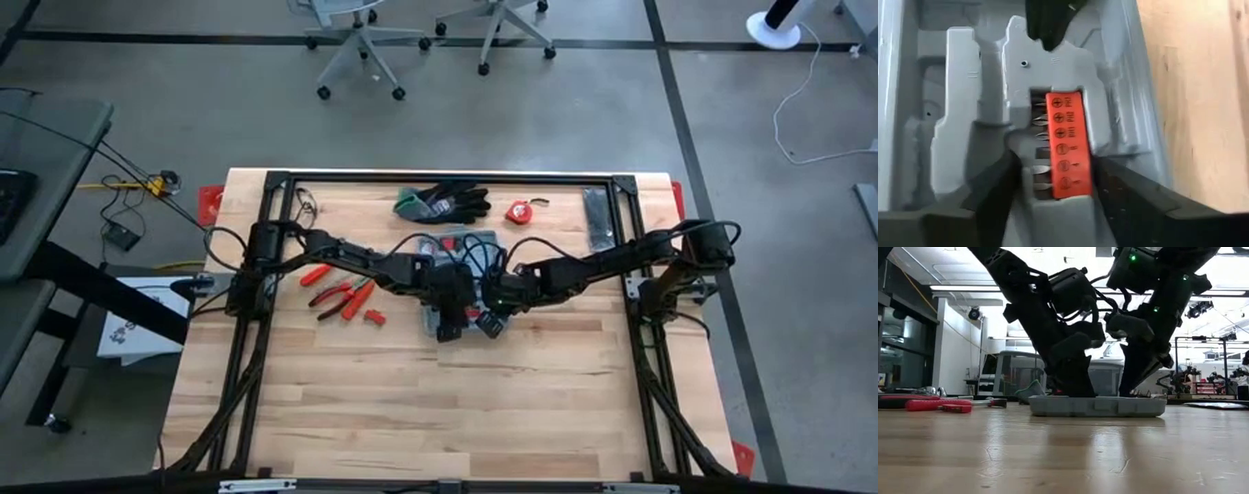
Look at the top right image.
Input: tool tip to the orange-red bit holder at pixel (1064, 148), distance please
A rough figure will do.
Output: approx 2 centimeters
